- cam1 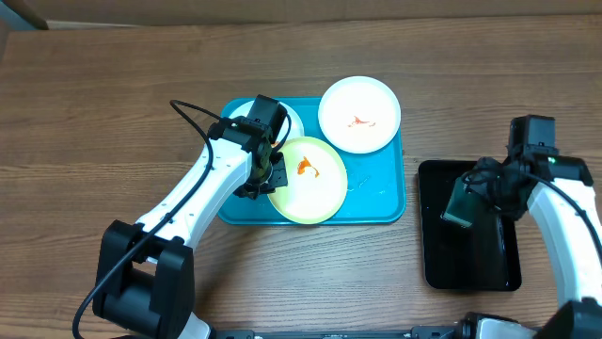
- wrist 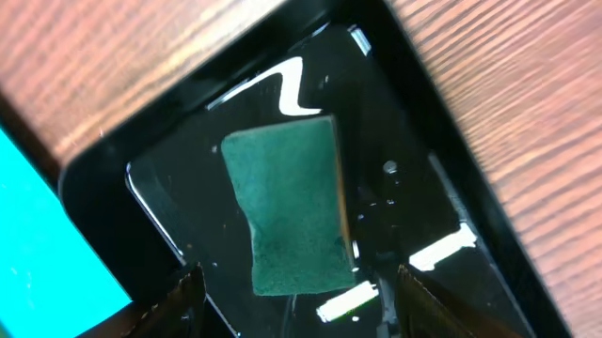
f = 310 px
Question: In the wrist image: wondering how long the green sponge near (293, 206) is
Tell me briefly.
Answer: It comes to about 9.0 cm.

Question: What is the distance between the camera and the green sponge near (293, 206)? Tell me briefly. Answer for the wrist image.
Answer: Looks like 15.4 cm.

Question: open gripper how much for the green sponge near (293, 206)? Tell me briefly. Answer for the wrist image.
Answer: That'd be about 4.9 cm.

